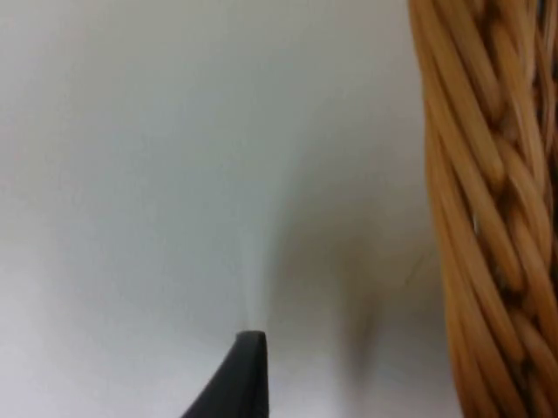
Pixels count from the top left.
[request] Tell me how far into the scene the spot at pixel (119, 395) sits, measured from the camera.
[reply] Approx. 13.4 centimeters
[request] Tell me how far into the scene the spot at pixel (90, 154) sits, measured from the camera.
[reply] Approx. 12.9 centimeters
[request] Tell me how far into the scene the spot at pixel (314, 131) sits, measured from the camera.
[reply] Approx. 13.7 centimeters
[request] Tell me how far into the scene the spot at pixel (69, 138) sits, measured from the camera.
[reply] Approx. 12.9 centimeters
